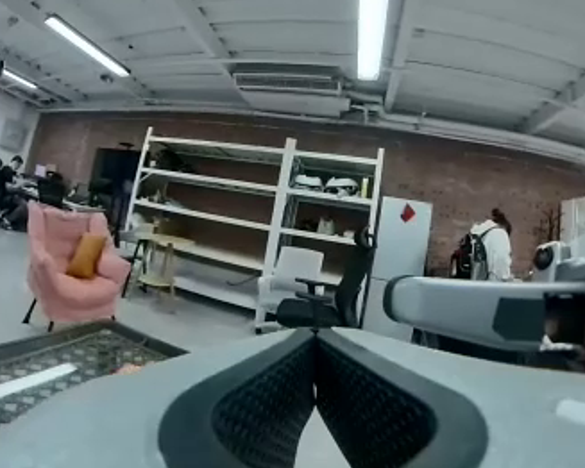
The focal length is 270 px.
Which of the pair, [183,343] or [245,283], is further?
[245,283]

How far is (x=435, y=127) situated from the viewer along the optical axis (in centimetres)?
293.7

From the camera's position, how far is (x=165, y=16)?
2.192 m

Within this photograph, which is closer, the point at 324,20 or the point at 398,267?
the point at 324,20

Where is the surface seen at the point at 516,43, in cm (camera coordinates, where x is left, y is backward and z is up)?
(-199.0, -158.3, 165.0)

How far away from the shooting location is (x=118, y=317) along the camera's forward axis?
229.2cm

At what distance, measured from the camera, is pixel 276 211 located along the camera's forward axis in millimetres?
2923

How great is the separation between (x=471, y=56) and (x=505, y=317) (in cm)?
303.4

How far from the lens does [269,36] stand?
238.9 centimetres

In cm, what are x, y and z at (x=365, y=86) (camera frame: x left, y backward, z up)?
(-90.5, -298.1, 183.4)

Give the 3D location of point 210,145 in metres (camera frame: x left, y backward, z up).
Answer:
(1.036, -3.188, 1.080)

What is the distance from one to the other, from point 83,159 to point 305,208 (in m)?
4.522

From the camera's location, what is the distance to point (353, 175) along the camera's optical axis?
3.319m

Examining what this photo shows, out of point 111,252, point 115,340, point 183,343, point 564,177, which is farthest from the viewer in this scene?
point 564,177

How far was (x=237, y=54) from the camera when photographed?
9.226ft

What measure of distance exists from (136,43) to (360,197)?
3457 mm

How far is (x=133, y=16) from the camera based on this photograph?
2195mm

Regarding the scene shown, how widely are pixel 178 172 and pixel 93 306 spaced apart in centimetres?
215.8

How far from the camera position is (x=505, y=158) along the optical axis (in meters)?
3.007

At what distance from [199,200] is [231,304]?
154.7 cm

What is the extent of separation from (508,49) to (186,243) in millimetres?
3939

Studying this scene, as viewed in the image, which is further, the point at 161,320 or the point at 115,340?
the point at 161,320

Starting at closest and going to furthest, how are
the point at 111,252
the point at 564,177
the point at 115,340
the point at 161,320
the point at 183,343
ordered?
the point at 115,340
the point at 111,252
the point at 183,343
the point at 161,320
the point at 564,177
